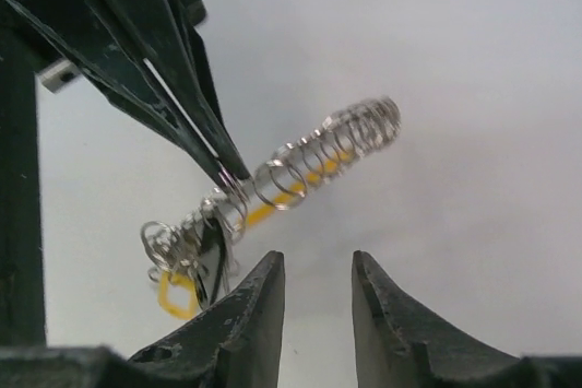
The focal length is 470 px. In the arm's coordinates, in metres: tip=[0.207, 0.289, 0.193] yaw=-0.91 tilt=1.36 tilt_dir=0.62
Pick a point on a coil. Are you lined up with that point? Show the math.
Coil: pixel (358, 130)
Going straight down, the gripper lands at: (262, 355)
Error right in the image ≈ 0.022 m
Error up in the image ≈ 0.069 m
Image right, in the arm's axes = (cos(yaw), sin(yaw)) = (cos(-0.91), sin(-0.91)) = (0.614, -0.790)
Image up, in the arm's axes = (-sin(yaw), cos(yaw)) = (0.790, 0.614)
Move = error right × image right + error up × image up = 0.022 × (0.614, -0.790) + 0.069 × (0.790, 0.614) = (0.068, 0.025) m
New position = tip + move = (0.207, 0.289) + (0.068, 0.025) = (0.275, 0.314) m
Distance to move = √(0.068² + 0.025²) = 0.072 m
Lined up (within 0.02 m)? 0.072 ≥ 0.02, so no
